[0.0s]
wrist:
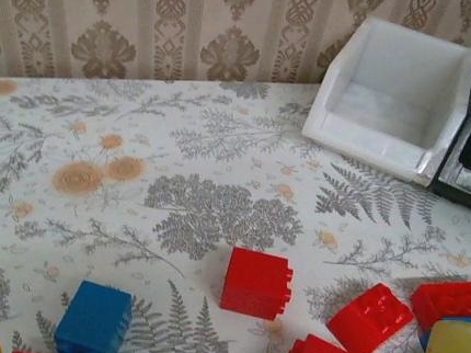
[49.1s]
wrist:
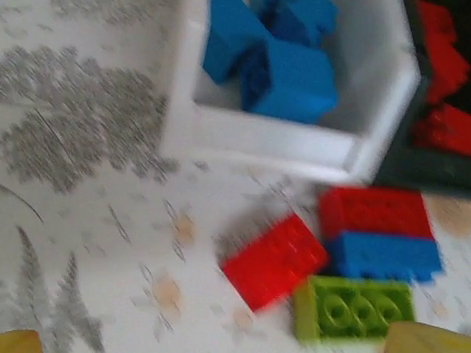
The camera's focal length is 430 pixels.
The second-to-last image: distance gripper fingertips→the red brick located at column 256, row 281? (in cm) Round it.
19
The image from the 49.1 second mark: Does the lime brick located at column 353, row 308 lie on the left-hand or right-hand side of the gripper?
right
